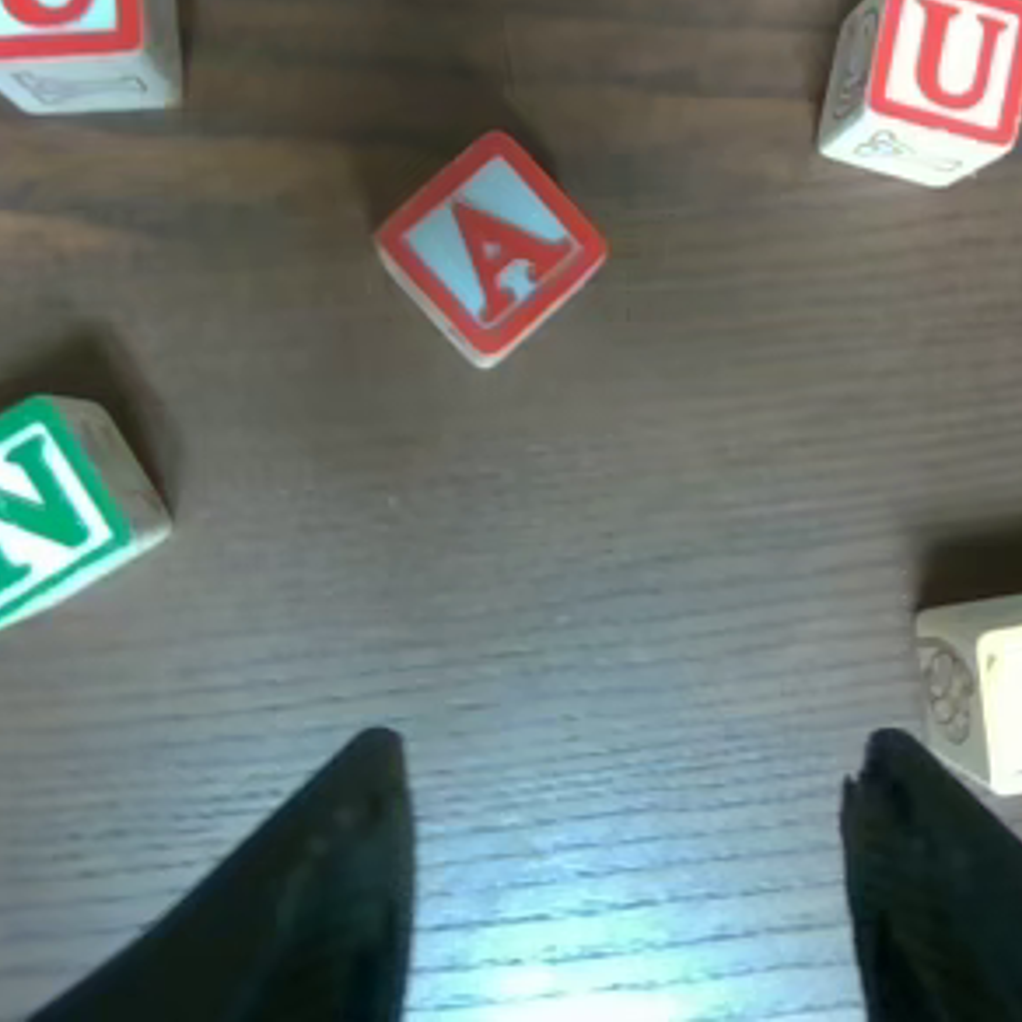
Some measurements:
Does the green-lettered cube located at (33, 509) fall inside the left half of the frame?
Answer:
yes
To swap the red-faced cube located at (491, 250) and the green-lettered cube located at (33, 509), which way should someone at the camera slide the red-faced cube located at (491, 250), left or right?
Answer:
left
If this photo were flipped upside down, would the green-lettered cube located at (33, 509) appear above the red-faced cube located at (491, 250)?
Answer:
yes
